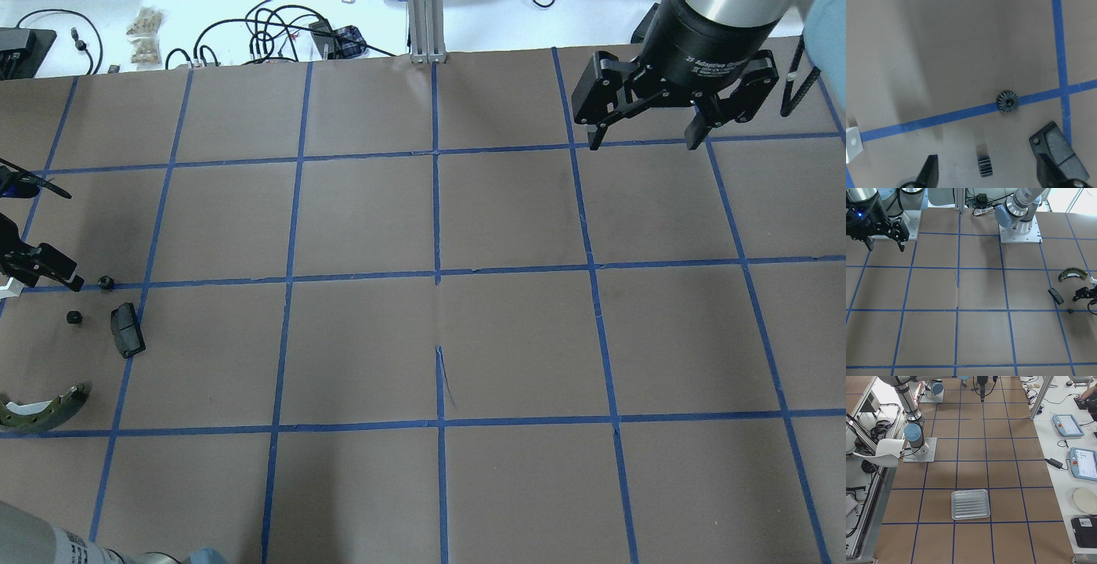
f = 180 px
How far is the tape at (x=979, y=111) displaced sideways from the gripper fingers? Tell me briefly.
Best guess: 0.5 centimeters left.

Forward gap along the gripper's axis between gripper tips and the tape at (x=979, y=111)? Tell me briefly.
Still 3.3 centimeters.

